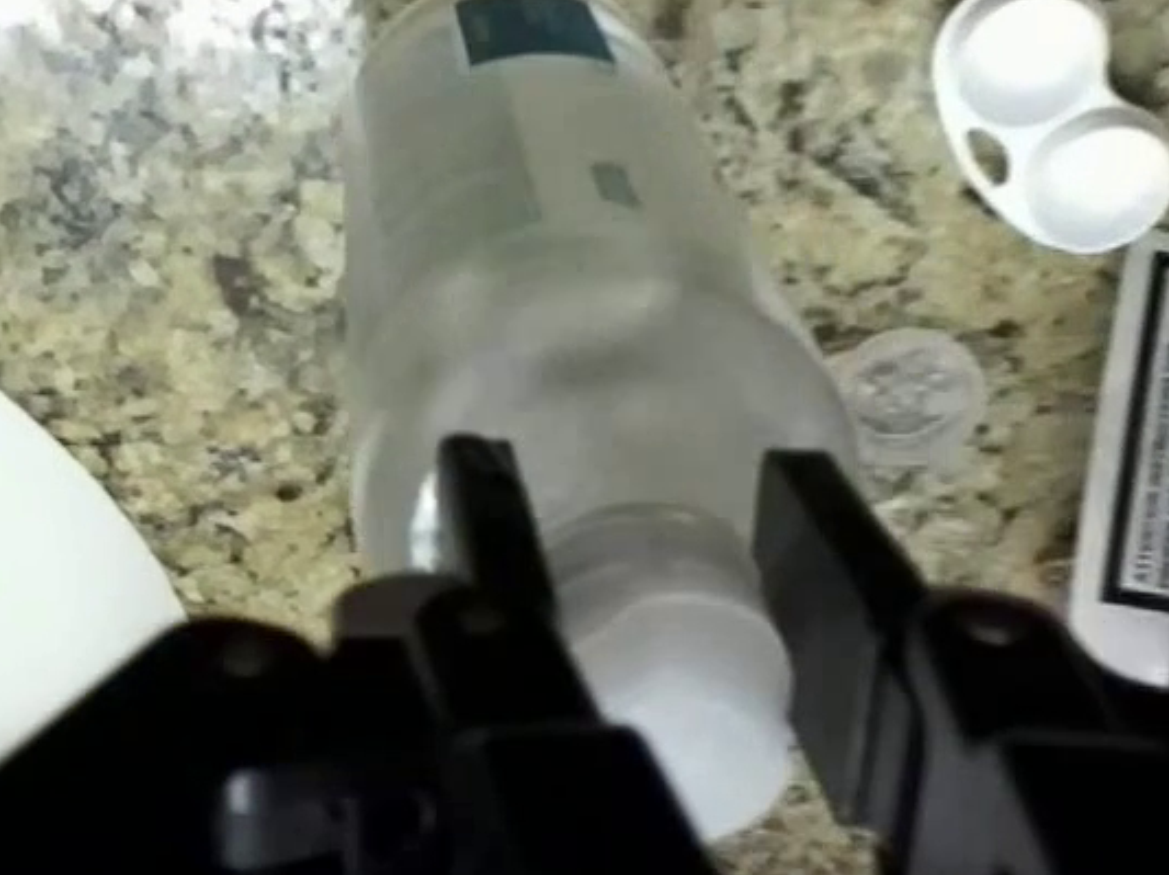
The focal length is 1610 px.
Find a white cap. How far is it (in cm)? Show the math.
Location: (654, 571)
Edge pixels: (624, 510), (744, 825)
Size in the image = √((744 − 624)² + (825 − 510)²) = 337 px
Actual size ≈ 3.3 cm
Distance from the camera = focal length × actual size ÷ size in the image = 1610 × 3.3 ÷ 337 = 15.8 cm
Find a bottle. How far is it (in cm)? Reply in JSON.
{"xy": [575, 330], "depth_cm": 19.2}
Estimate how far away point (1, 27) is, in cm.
31.5
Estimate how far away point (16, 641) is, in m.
0.413
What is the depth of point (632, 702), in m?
0.156
